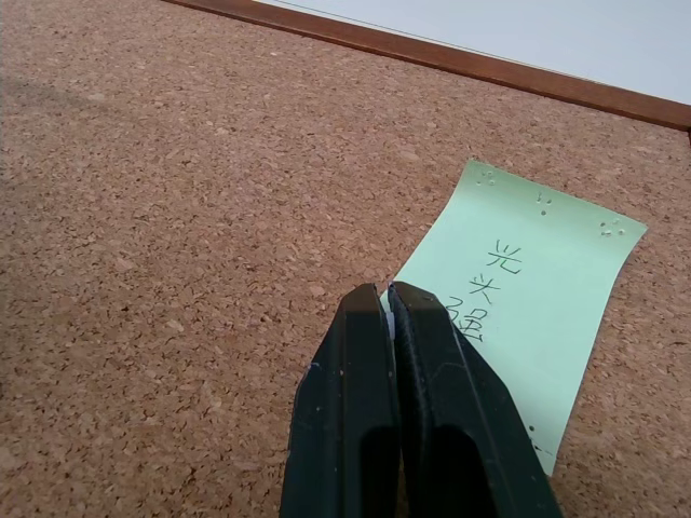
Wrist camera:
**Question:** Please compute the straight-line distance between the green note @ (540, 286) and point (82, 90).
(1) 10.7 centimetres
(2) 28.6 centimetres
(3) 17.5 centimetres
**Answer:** 3

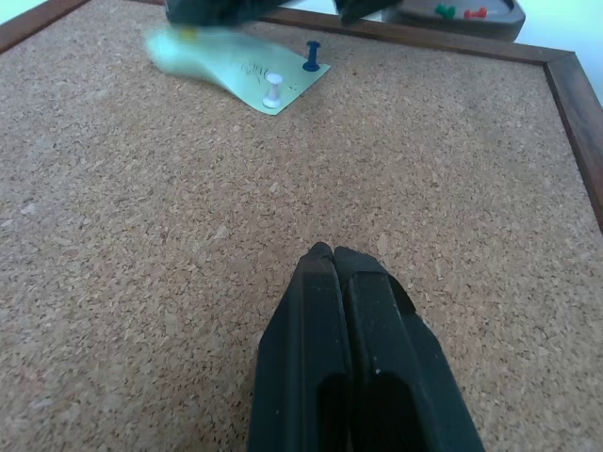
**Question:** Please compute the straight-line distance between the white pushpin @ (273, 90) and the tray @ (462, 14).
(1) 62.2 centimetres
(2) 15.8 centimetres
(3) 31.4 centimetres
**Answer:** 2

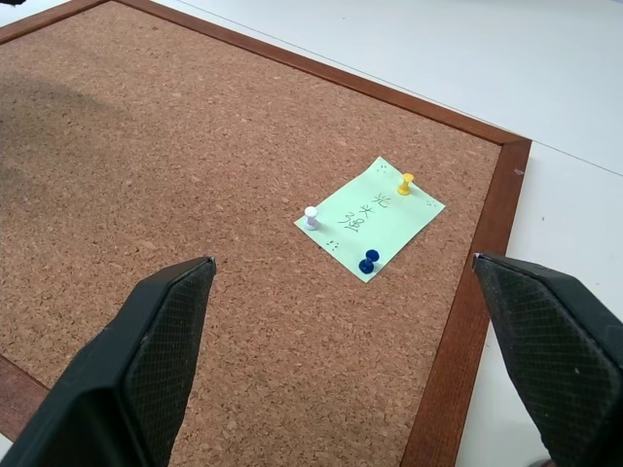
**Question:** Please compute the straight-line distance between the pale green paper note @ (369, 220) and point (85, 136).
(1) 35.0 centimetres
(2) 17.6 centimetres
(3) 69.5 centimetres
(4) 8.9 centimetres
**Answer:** 2

